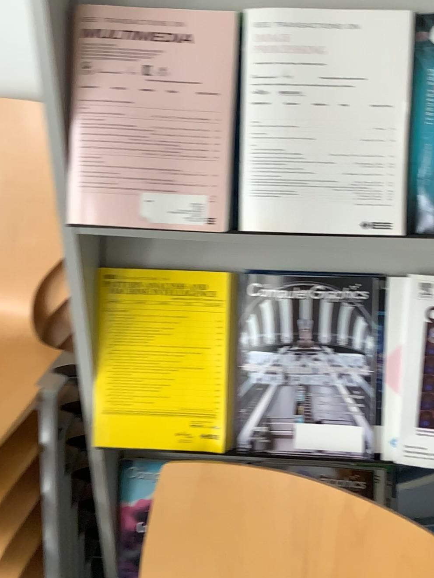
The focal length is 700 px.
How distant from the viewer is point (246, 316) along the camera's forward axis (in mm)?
1047

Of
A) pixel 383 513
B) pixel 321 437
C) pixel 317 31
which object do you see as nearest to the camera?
pixel 317 31

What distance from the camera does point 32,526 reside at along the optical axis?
3.76 feet

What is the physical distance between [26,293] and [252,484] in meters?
0.59

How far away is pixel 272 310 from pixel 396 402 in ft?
0.74

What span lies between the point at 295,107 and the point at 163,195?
20cm

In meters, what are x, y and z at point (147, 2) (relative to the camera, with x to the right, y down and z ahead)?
(-0.09, -0.37, 0.90)

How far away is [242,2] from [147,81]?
0.53ft

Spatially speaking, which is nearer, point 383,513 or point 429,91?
point 429,91

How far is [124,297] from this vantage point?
3.48 feet

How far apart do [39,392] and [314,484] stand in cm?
46

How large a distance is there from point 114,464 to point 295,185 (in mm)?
604

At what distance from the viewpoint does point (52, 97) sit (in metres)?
0.88

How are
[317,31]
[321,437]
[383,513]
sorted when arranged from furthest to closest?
1. [321,437]
2. [383,513]
3. [317,31]

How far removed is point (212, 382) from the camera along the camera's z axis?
1063 millimetres

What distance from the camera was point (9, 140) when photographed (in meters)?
1.27

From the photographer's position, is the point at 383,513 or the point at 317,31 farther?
the point at 383,513

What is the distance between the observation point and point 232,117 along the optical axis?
2.86 feet

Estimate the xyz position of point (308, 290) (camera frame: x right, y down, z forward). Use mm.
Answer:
(134, 3, 1022)

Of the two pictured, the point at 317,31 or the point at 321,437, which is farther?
the point at 321,437

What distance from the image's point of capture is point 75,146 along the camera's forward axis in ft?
2.93

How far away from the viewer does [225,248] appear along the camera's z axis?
106cm

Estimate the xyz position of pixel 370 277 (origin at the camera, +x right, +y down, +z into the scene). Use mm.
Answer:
(226, -17, 1019)
